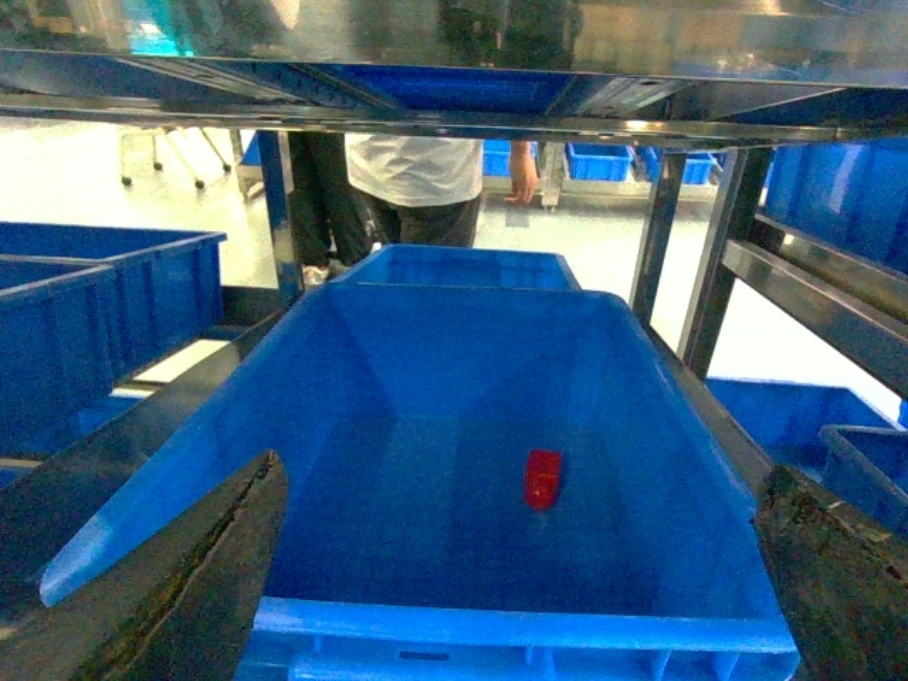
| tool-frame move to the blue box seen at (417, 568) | 4.8 cm left; 32.1 cm down; 24.5 cm forward |
